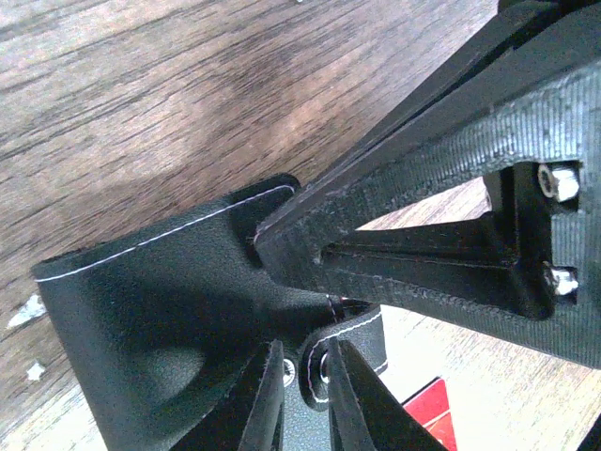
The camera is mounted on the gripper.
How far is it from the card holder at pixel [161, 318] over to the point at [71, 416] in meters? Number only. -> 0.043
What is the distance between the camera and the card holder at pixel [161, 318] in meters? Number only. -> 0.087
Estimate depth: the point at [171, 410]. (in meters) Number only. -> 0.089
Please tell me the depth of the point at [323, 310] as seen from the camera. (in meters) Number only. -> 0.110
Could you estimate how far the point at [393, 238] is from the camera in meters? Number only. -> 0.099
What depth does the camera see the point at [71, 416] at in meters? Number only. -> 0.098
